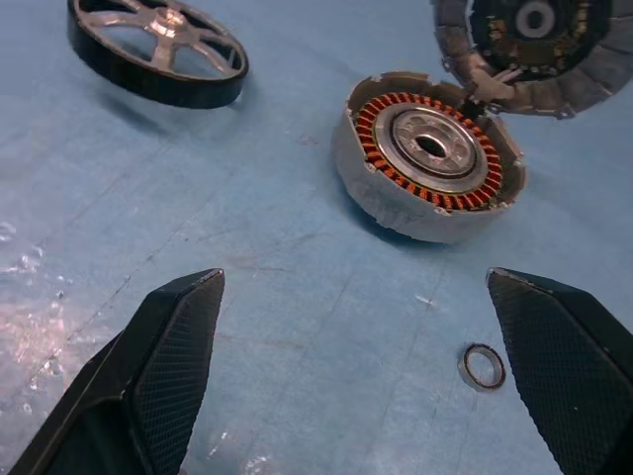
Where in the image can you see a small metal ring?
[482,366]

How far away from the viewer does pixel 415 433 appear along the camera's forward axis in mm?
164

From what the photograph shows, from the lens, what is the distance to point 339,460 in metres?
0.152

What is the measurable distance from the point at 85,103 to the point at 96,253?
0.099 meters

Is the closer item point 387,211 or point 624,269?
point 387,211

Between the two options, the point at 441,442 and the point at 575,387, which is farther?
the point at 441,442

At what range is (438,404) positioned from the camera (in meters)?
0.173

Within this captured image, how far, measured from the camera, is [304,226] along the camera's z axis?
8.12 inches

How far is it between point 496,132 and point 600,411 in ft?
0.658

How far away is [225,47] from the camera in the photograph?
0.236m

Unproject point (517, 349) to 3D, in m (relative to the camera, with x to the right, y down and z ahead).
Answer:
(0.048, 0.026, 0.089)

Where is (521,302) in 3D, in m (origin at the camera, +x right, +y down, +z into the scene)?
(0.048, 0.015, 0.089)

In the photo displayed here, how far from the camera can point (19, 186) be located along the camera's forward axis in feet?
0.587

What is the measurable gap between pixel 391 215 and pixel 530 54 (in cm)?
10.9

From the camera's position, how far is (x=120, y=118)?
0.709 ft

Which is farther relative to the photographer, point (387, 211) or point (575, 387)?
point (387, 211)

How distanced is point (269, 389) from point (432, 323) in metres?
0.087

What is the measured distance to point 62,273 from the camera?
0.532 ft
